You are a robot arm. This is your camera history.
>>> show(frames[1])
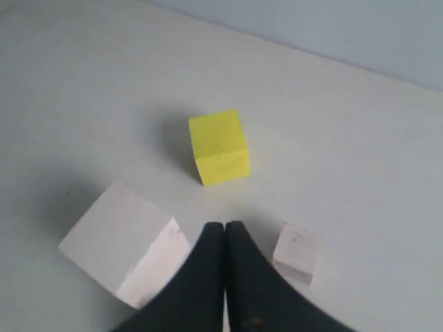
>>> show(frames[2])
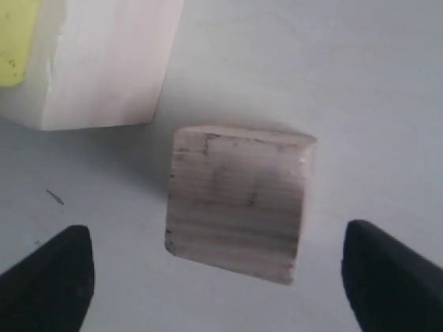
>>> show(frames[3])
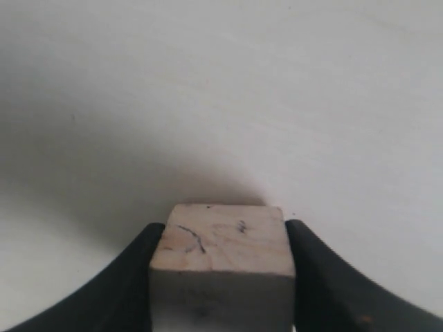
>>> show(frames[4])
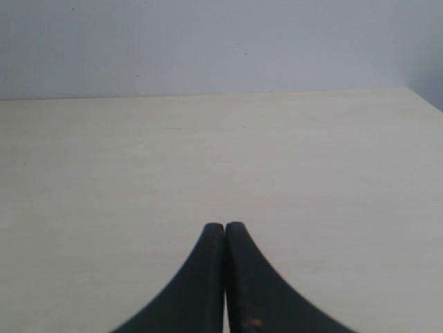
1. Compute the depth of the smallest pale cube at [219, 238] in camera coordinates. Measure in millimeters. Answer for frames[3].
102
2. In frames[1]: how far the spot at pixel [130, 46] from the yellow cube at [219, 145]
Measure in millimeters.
318
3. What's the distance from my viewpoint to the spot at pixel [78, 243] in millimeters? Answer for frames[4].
362
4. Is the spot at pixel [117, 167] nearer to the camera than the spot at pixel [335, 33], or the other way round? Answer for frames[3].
spot at pixel [335, 33]
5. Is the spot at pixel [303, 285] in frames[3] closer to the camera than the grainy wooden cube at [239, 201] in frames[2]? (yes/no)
yes
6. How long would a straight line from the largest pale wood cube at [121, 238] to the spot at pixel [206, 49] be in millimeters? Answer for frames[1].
363
